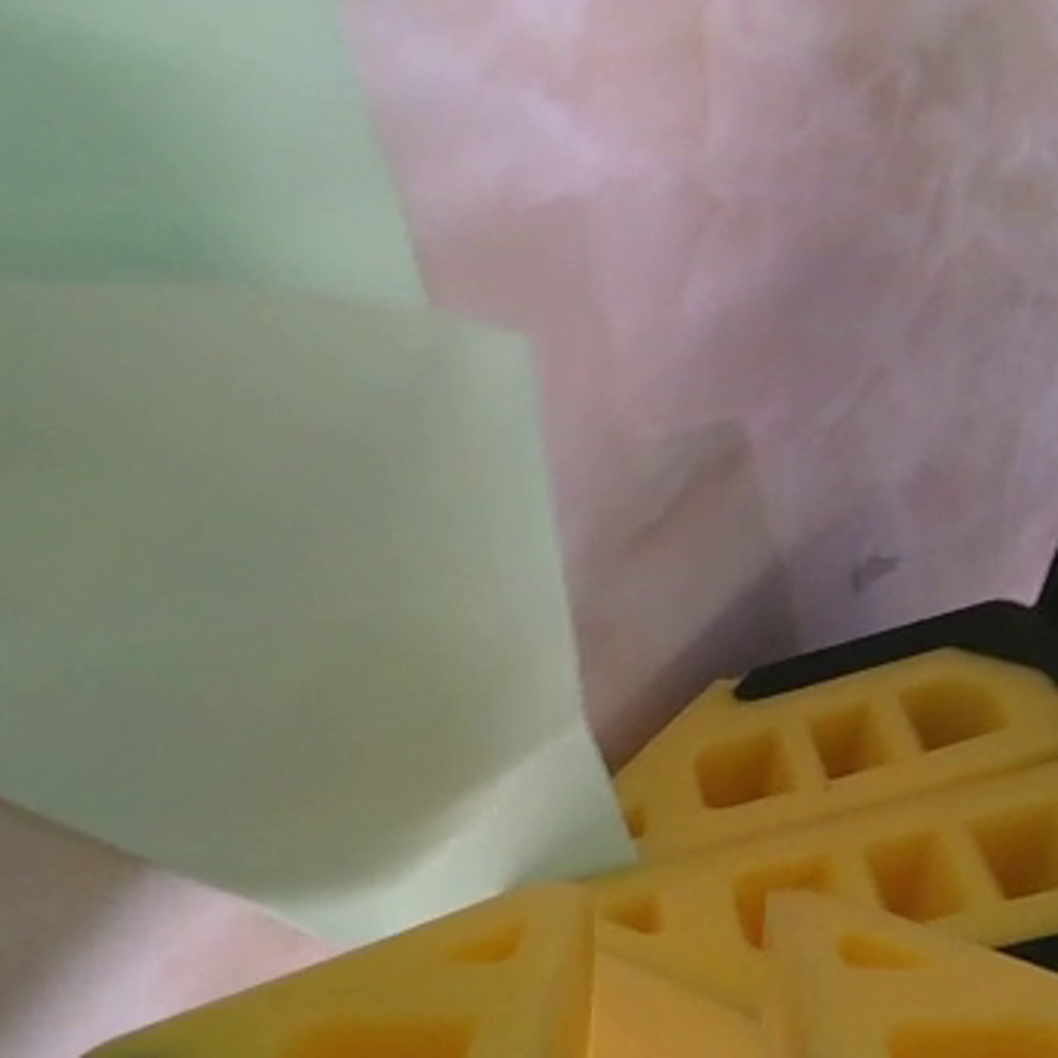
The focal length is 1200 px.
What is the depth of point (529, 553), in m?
0.123
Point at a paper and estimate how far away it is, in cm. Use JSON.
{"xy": [181, 565], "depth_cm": 9.2}
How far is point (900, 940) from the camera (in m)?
0.081
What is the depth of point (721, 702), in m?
0.141
